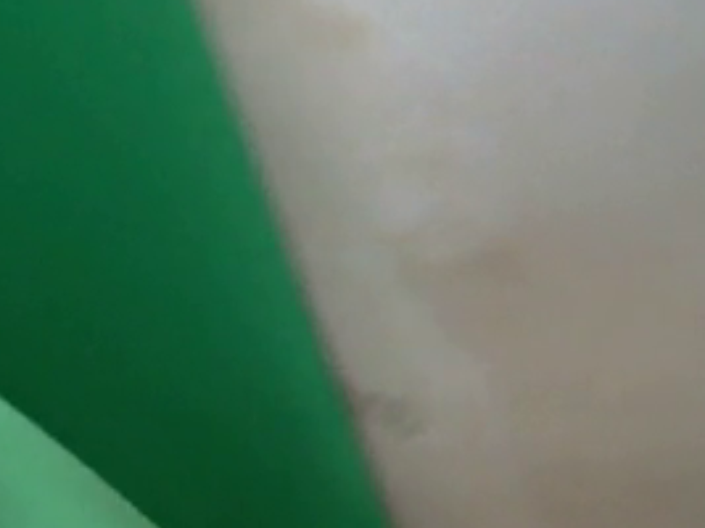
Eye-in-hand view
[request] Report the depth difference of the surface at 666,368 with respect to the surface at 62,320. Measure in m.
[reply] -0.026
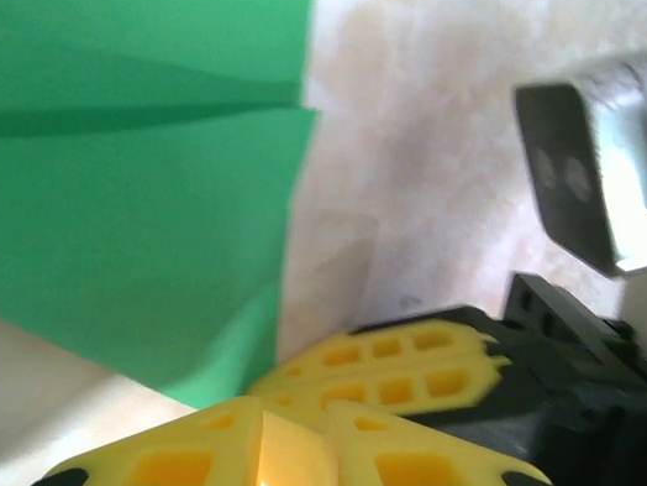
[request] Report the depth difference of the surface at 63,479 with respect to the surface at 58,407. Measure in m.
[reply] -0.029
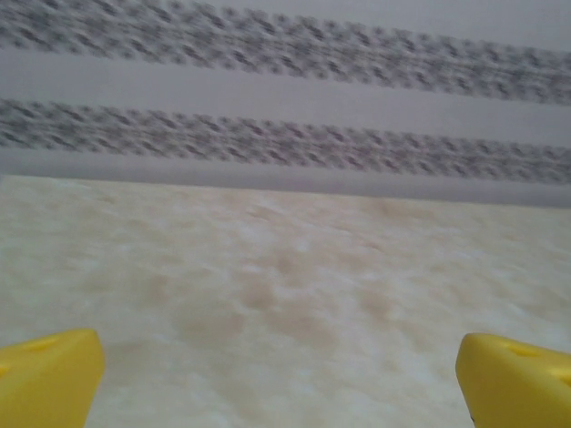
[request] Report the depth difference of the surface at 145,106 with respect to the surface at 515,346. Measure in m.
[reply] 0.376
